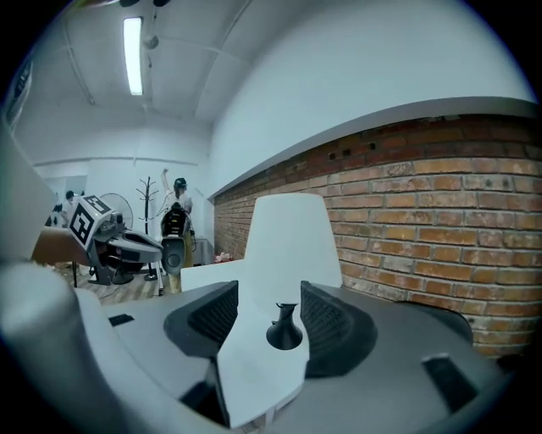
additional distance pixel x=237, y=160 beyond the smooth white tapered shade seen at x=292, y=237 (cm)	91
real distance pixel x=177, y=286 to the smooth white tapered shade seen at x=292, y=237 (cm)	190
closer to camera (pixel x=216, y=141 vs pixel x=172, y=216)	pixel x=172, y=216
